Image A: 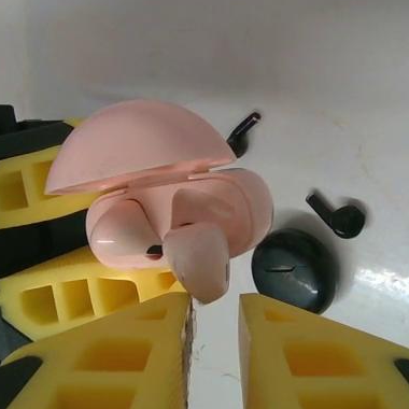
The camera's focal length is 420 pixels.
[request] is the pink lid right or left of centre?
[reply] left
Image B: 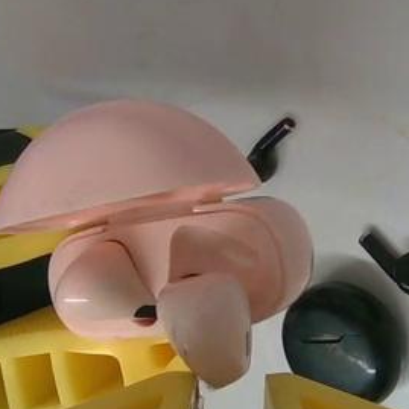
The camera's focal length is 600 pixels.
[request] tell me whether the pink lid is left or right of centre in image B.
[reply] left
